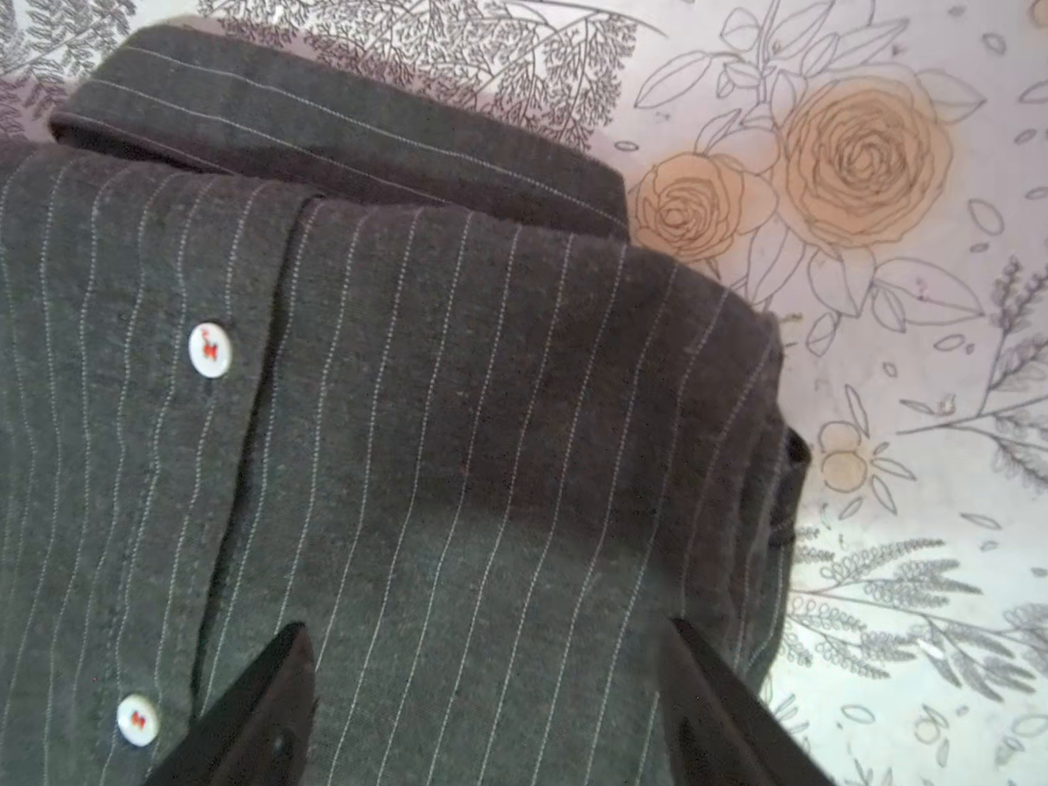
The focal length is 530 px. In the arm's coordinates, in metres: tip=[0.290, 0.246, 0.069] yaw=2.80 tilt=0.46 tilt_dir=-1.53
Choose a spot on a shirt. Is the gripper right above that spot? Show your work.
Shirt: at (482, 466)
Spot straight below the gripper: (499, 596)
Gap right in the image: about -0.004 m
Gap up in the image: about 0.027 m
Image right, in the arm's axes = (cos(yaw), sin(yaw)) = (cos(2.80), sin(2.80)) = (-0.942, 0.335)
Image up, in the arm's axes = (-sin(yaw), cos(yaw)) = (-0.335, -0.942)
Move = gap right * image right + gap up * image up = -0.004 * (-0.942, 0.335) + 0.027 * (-0.335, -0.942) = (-0.005, -0.027) m
Target = tip + move = (0.290, 0.246) + (-0.005, -0.027) = (0.285, 0.219) m
Length of the move = sqrt((-0.005)^2 + (-0.027)^2) = 0.027 m
Lined up (within 0.02 m)? 0.027 >= 0.02, so no
